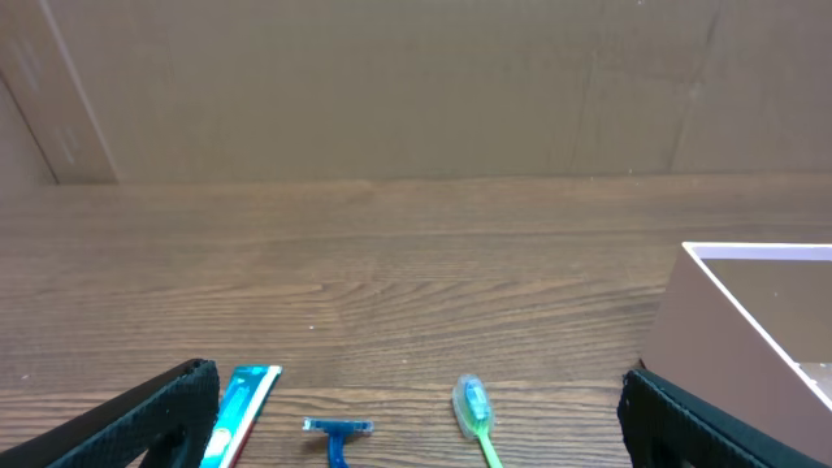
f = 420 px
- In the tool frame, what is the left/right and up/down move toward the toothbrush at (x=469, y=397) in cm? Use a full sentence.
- You point straight at the toothbrush at (x=469, y=397) after moving 3.3 centimeters right and 13.4 centimeters down.
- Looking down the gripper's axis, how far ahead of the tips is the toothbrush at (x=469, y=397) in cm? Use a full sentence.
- The fingertips would draw even with the toothbrush at (x=469, y=397) after a forward move of 12.0 centimeters.
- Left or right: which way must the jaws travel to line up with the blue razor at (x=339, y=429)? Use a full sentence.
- To reach the blue razor at (x=339, y=429), the hand has to go left.
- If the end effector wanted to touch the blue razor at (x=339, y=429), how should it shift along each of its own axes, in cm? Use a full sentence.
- In the end effector's own frame, reaching the blue razor at (x=339, y=429) takes a move of 4.6 centimeters left, 14.5 centimeters down and 10.5 centimeters forward.
